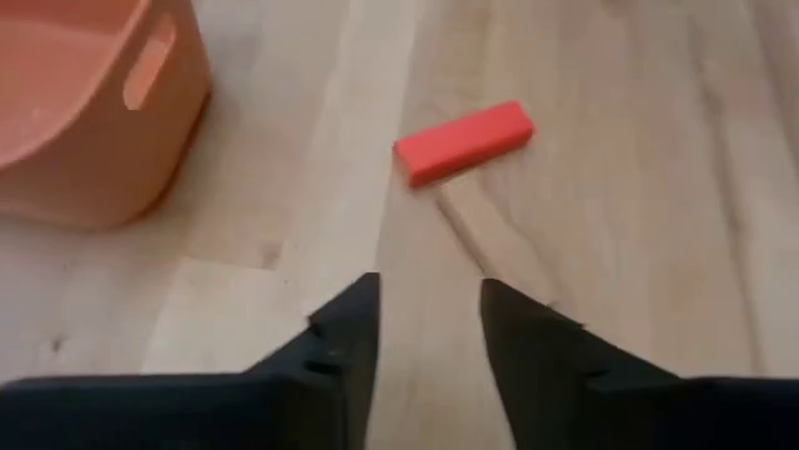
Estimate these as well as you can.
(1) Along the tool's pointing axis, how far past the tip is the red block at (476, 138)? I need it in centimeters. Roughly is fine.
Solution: approx. 13 cm
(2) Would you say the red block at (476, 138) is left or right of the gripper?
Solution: right
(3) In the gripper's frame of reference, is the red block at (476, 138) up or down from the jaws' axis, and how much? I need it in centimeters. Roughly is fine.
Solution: up: 3 cm
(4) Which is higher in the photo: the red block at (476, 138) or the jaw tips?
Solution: the red block at (476, 138)
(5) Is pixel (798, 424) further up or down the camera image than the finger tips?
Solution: down
